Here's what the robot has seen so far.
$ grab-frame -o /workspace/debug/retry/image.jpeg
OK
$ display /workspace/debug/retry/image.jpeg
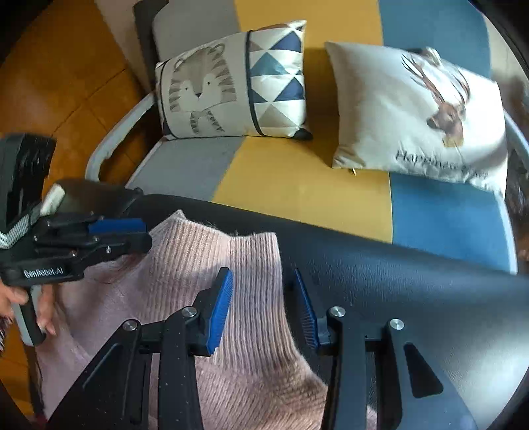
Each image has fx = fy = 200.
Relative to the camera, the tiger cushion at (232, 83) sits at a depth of 41.5 centimetres.
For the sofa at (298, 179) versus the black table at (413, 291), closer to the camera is the black table.
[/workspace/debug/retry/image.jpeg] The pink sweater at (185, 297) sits 11.9 centimetres from the camera.
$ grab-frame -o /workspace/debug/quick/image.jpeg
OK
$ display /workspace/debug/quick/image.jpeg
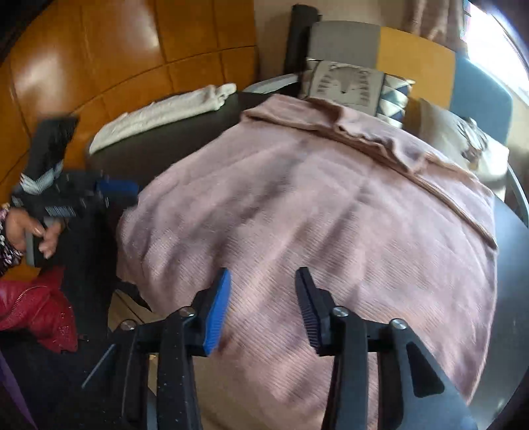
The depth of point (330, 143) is 29.1 centimetres.
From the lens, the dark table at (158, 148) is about 37.6 centimetres away.
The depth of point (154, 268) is 17.8 centimetres.
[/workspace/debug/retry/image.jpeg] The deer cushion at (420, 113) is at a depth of 25.8 centimetres.
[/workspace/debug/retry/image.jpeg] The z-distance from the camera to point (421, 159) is 30.4 centimetres.
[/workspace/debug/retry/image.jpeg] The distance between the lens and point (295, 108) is 42.9 centimetres.
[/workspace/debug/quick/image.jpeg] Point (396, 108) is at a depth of 59.5 centimetres.
